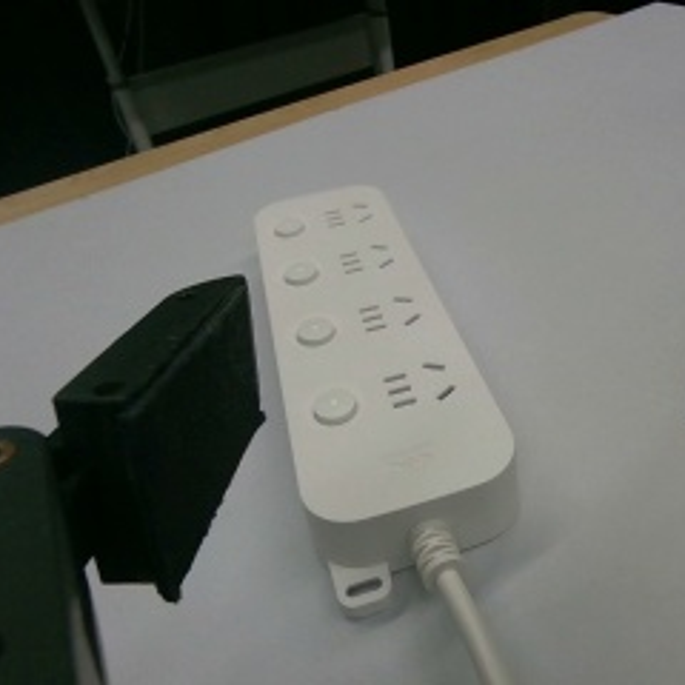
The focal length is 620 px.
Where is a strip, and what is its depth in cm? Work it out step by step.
Location: (381, 363)
Endpoints: (287, 420), (470, 355)
Size in the image = √((470 - 287)² + (420 - 355)²) = 194 px
Physical size ≈ 6.8 cm
Distance = focal length · physical size / size in the image = 620 · 6.8 / 194 = 21.7 cm
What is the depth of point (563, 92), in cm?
49.7
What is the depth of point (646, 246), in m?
0.319
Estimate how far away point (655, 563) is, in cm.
19.0
